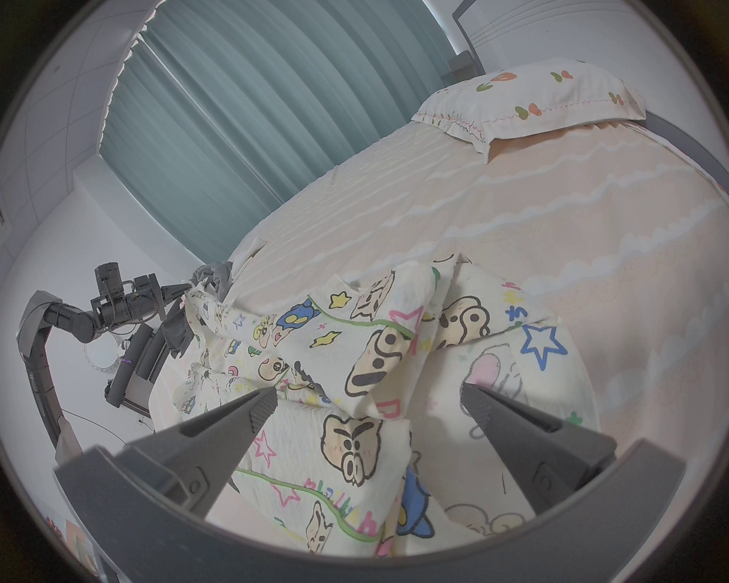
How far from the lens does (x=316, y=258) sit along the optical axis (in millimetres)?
310

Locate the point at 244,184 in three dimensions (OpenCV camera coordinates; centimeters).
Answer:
(-103.3, -93.0, 140.2)

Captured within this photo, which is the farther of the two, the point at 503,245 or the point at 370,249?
the point at 370,249

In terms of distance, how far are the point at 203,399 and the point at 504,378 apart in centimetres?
38.2

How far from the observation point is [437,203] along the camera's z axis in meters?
0.216

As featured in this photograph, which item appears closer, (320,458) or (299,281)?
(320,458)

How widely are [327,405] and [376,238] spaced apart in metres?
0.195

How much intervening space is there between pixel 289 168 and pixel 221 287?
1194 mm

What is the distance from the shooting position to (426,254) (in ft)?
0.578

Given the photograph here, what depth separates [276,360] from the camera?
8.12 inches

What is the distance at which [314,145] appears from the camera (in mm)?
1175

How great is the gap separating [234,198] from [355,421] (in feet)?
6.783

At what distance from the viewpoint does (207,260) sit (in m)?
2.170

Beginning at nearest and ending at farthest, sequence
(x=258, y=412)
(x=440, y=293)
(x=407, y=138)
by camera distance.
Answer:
(x=258, y=412)
(x=440, y=293)
(x=407, y=138)

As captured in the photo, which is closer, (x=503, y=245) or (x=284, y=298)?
(x=503, y=245)

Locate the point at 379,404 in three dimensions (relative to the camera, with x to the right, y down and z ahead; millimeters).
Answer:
(7, 54, 87)

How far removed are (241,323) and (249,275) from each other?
1.086ft

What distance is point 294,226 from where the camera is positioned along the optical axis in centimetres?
56.3

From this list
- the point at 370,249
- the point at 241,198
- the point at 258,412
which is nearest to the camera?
the point at 258,412

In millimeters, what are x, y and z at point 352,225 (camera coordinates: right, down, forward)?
(-20, -110, 314)

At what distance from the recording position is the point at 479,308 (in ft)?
0.331

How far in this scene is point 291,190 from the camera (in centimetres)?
145.1

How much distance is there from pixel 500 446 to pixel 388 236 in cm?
22.0
